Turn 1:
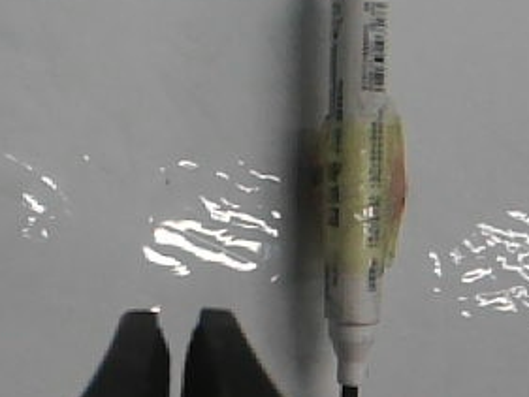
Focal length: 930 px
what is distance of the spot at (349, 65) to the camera 10.2 in
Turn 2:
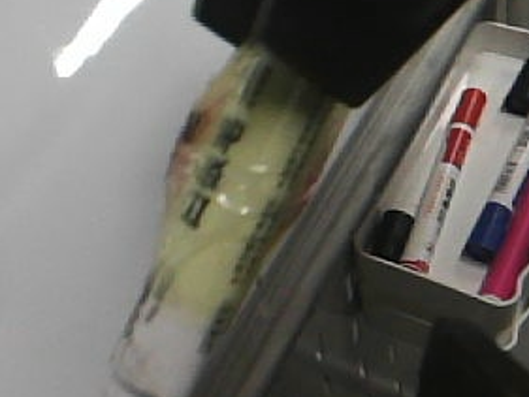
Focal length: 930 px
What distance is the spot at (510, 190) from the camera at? 19.9 in
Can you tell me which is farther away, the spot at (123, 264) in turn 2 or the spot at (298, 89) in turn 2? the spot at (123, 264) in turn 2
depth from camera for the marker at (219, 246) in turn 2 6.2 in
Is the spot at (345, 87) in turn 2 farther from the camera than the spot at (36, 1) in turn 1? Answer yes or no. no
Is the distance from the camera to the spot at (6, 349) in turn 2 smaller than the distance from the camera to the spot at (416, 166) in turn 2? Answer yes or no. yes
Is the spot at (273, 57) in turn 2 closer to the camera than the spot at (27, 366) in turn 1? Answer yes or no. yes
